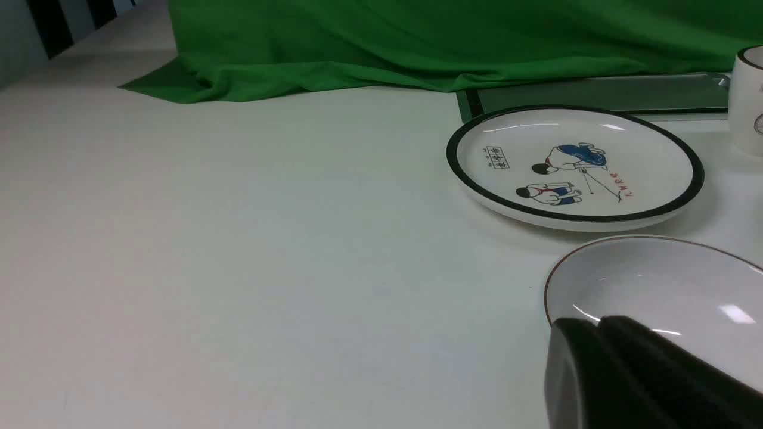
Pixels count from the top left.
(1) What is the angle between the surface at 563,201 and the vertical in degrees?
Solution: 89
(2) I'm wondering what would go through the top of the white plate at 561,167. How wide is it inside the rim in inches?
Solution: 7.0
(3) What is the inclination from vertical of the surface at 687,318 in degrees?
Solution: 90
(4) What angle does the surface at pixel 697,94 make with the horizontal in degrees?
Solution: 1
